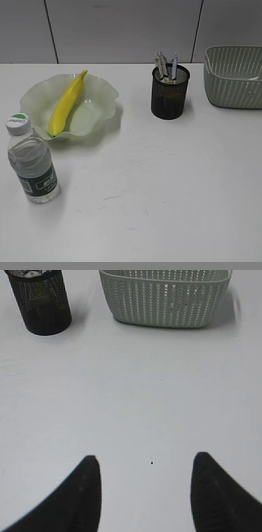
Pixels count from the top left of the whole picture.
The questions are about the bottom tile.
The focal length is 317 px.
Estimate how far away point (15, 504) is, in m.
0.34
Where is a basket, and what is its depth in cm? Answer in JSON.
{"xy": [165, 296], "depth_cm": 47.8}
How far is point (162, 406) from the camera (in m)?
0.43
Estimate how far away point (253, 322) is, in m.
0.55
